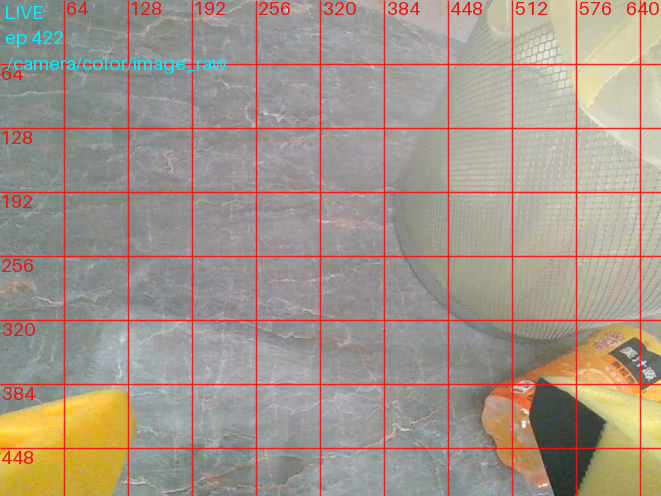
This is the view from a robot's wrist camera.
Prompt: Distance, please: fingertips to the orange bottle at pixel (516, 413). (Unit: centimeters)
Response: 21.3 cm.

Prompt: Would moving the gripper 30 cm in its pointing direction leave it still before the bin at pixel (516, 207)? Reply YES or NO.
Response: NO.

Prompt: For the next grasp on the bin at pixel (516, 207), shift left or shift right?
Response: Right.

